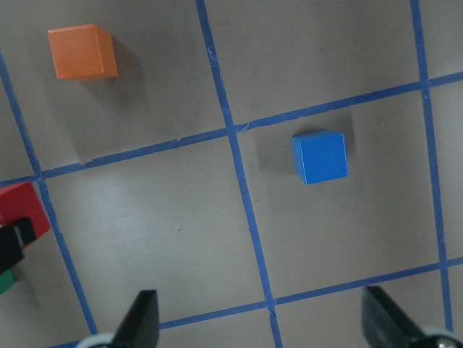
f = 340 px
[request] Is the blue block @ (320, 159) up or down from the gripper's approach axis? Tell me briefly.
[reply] You'd move up.
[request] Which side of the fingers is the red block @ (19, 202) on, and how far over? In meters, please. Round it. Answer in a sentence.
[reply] With respect to the gripper tips, the lateral displacement of the red block @ (19, 202) is 0.22 meters left.
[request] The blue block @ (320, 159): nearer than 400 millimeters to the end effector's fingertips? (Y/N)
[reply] Y
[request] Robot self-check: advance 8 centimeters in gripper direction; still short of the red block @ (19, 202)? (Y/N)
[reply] Y
